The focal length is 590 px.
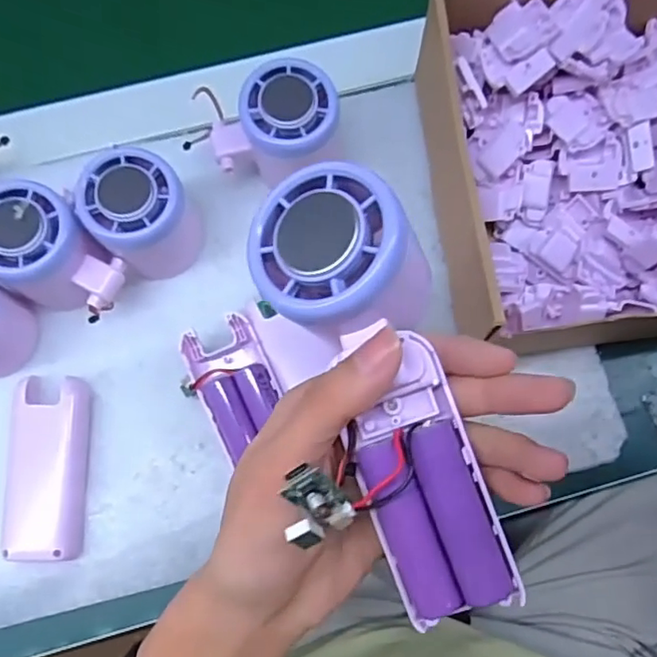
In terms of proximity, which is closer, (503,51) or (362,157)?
(503,51)

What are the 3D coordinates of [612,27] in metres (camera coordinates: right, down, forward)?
(0.166, -0.171, 0.360)

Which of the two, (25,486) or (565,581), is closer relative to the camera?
(25,486)

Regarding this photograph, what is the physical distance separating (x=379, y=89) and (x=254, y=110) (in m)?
0.102

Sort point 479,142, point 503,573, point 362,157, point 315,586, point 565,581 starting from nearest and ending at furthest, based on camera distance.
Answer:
point 503,573 < point 315,586 < point 479,142 < point 362,157 < point 565,581

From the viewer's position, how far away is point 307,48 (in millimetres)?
428

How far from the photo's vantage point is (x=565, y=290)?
335mm

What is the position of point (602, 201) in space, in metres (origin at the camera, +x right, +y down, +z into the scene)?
(0.165, -0.074, 0.356)

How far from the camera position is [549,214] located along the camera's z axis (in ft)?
1.181

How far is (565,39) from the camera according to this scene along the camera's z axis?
13.61 inches

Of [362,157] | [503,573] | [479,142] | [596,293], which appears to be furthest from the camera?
[362,157]

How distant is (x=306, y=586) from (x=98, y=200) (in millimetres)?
234

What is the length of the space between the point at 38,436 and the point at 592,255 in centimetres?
33.9

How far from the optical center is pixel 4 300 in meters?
0.341

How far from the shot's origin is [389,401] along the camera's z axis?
8.37 inches

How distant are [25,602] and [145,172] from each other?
0.253 m

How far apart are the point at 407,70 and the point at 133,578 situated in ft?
1.194

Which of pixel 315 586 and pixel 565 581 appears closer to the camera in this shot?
pixel 315 586

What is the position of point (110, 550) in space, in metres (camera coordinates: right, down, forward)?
(-0.126, 0.130, 0.338)

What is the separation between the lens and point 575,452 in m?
0.342

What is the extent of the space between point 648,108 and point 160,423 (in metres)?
0.342

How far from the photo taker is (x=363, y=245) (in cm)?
19.9

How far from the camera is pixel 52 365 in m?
0.369
